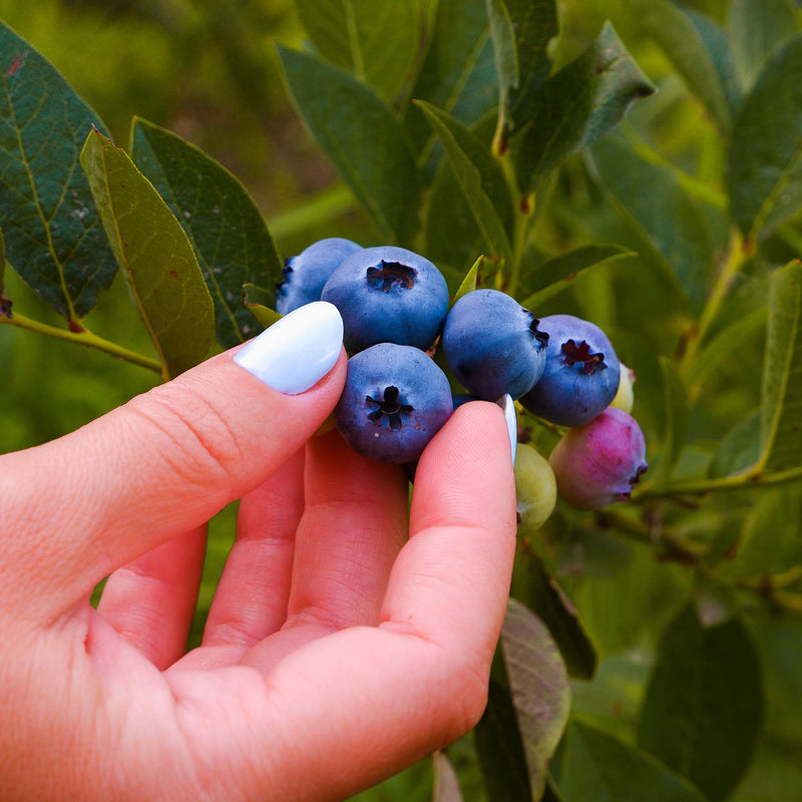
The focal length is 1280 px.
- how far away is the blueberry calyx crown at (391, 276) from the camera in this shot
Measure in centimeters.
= 17.4
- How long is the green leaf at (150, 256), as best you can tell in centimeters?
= 3.6
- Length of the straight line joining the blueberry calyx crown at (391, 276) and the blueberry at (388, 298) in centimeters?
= 0.3
